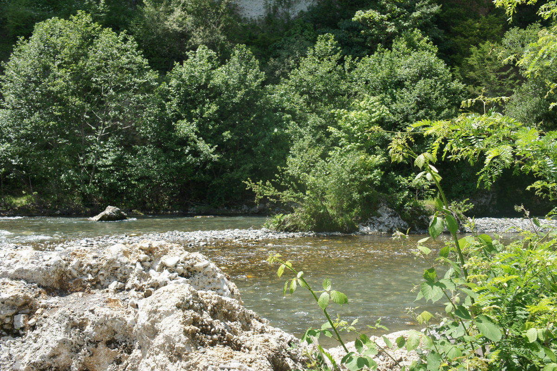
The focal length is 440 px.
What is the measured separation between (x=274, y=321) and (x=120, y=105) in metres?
17.8

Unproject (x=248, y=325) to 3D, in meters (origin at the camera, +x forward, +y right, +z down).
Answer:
(3.00, -0.20, 0.95)

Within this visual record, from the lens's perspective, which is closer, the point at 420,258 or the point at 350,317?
the point at 350,317

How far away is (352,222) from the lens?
1437 cm

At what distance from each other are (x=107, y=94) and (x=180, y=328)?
66.4 ft

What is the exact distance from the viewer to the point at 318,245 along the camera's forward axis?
11539mm

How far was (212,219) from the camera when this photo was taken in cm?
1755

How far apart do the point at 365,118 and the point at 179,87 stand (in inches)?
372

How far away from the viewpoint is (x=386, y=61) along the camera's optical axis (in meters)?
21.0

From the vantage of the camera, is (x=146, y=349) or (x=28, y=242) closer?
(x=146, y=349)

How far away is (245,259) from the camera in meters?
9.34

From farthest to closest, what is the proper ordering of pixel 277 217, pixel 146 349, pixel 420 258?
pixel 277 217 > pixel 420 258 > pixel 146 349

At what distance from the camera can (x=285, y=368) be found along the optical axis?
8.42 ft

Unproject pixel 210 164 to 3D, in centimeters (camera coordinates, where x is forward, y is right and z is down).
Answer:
(2123, -326, -101)

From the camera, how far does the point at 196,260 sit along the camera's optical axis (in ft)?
11.2

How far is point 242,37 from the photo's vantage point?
28.6 metres

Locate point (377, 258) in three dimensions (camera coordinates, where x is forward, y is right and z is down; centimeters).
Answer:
(980, 220, 162)

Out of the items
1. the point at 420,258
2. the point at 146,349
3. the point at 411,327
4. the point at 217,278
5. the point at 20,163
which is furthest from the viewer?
the point at 20,163

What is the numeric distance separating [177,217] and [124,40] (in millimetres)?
14534

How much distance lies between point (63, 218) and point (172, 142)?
19.9ft

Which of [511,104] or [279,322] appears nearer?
[279,322]

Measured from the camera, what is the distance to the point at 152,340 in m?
2.50

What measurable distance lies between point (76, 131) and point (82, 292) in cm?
1901
